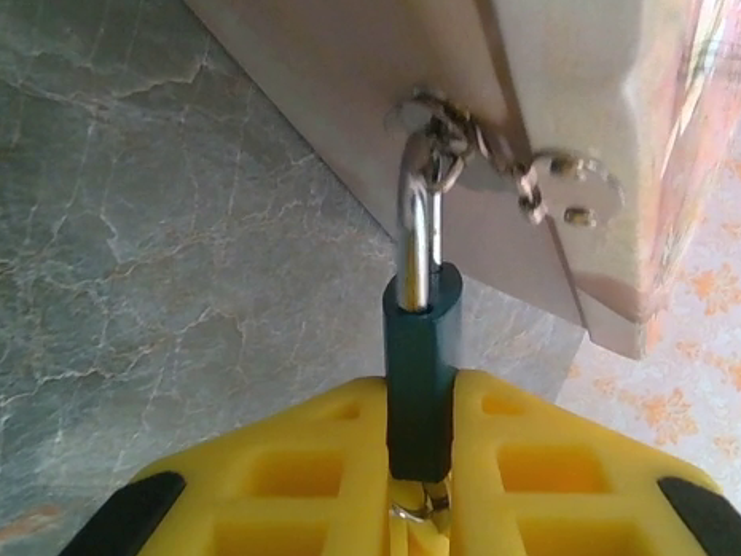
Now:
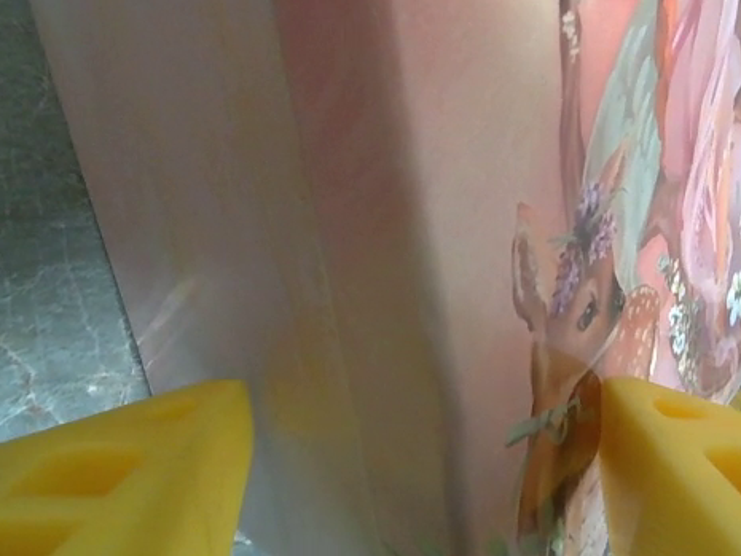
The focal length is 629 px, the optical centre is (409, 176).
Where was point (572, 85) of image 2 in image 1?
out of view
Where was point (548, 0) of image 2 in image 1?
out of view
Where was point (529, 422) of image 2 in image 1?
moved
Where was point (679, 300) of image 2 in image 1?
out of view
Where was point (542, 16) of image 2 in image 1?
out of view
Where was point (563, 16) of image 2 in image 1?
out of view
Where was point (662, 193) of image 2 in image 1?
out of view
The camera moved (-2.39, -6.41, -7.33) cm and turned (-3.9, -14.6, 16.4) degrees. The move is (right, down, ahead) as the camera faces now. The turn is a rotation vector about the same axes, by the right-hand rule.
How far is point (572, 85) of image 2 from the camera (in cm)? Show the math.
In image 1: out of view, so can't triangulate
Depth ≈ 7.2 cm
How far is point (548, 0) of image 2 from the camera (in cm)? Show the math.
In image 1: out of view, so can't triangulate
Depth ≈ 6.6 cm
